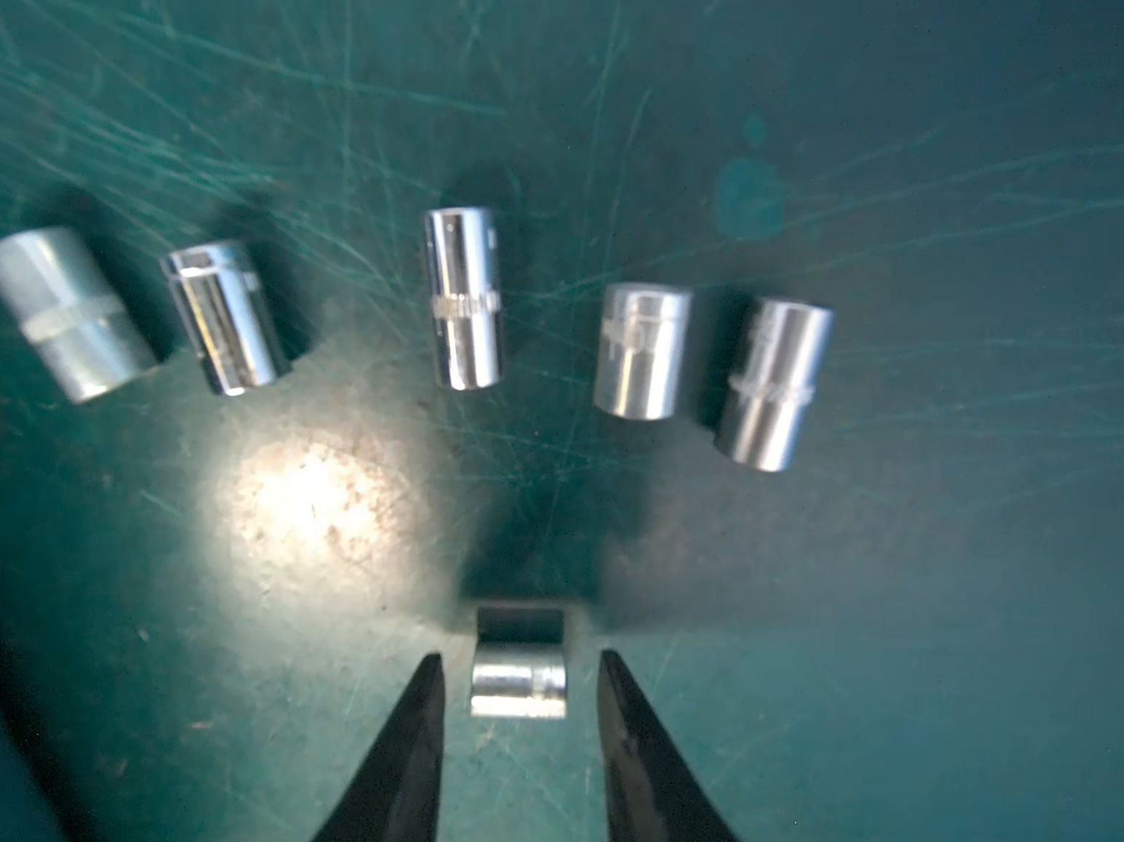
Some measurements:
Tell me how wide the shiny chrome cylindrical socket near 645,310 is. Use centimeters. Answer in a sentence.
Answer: Measured across, the shiny chrome cylindrical socket near 645,310 comes to 1.3 centimeters.
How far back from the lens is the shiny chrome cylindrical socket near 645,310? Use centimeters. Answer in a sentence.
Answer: The range from the camera to the shiny chrome cylindrical socket near 645,310 is 7.3 centimeters.
